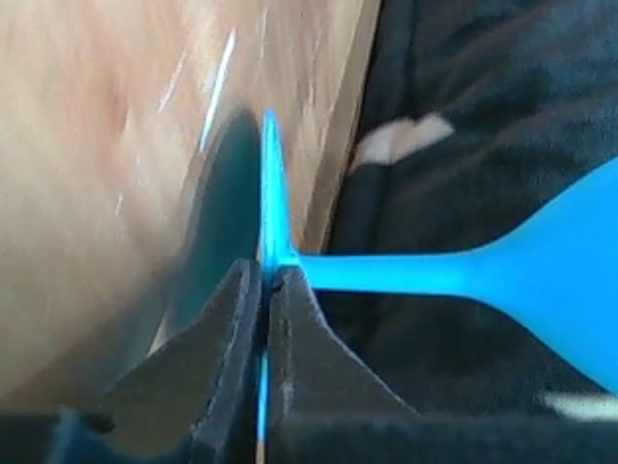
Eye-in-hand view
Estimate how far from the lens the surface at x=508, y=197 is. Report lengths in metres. 0.315 metres
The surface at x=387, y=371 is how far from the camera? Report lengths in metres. 0.303 metres
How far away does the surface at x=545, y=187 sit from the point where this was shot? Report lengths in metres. 0.309 metres
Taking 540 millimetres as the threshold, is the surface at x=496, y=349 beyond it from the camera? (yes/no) No
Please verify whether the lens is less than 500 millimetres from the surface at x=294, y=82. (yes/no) Yes
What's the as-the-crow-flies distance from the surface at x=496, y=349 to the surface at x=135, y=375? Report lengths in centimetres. 21.1 centimetres
